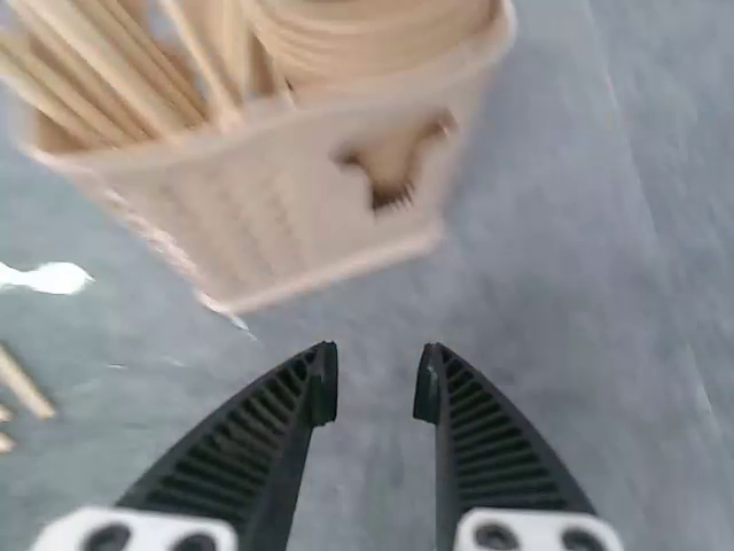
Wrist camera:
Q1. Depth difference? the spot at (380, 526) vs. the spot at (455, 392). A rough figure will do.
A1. The offset in depth of the spot at (380, 526) relative to the spot at (455, 392) is 136 millimetres.

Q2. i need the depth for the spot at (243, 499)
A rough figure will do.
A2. The camera sees the spot at (243, 499) at a depth of 85 millimetres.

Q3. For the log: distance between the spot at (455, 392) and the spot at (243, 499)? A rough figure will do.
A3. In the real scene, the spot at (455, 392) and the spot at (243, 499) are separated by 49 millimetres, point to point.

